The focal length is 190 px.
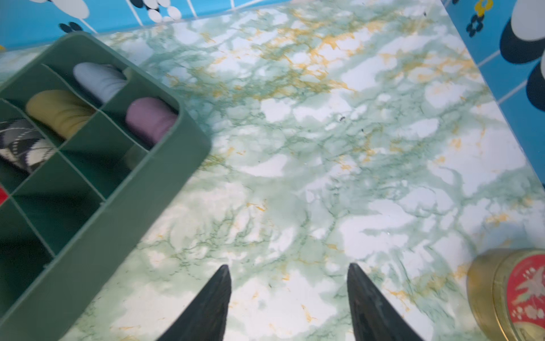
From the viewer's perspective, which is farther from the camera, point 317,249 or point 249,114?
point 249,114

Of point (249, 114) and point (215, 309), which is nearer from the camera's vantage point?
point (215, 309)

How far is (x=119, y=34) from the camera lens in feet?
1.236

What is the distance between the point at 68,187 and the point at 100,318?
152 mm

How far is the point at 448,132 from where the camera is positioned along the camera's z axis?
10.03 inches

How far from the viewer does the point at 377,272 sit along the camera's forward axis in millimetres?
209

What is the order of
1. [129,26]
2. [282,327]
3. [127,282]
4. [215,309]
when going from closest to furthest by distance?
[215,309] < [282,327] < [127,282] < [129,26]

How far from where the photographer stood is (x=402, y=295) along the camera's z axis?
20.1 centimetres

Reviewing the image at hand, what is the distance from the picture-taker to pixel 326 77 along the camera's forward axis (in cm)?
30.0

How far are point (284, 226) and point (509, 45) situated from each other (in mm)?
421

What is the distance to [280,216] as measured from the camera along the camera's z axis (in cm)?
23.8

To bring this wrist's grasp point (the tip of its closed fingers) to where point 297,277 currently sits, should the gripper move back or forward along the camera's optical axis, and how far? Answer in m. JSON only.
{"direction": "forward", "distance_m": 0.120}

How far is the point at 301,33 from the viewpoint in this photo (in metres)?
0.336

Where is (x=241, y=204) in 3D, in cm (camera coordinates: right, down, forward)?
(-5.8, 4.7, 24.7)

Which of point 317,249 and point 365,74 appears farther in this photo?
point 365,74

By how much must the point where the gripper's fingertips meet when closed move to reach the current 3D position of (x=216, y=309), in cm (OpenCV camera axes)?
(-2.7, 0.2, -2.0)

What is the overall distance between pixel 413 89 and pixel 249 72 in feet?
0.832

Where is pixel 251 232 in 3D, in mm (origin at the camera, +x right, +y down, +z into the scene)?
(-43, 77, 234)

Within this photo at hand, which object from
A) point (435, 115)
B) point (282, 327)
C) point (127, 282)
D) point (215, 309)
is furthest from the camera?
point (435, 115)

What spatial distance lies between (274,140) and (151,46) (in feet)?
1.011

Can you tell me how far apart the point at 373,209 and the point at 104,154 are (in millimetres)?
353

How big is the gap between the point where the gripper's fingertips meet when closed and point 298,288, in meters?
0.140

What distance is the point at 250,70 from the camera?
0.318m

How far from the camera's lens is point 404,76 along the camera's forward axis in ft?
0.949

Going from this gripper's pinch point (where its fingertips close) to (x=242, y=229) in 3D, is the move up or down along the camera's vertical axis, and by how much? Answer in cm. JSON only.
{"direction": "down", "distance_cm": 2.4}

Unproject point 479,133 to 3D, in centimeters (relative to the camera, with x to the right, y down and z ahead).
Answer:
(25.2, -4.0, 25.1)

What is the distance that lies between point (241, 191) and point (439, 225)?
0.239 meters
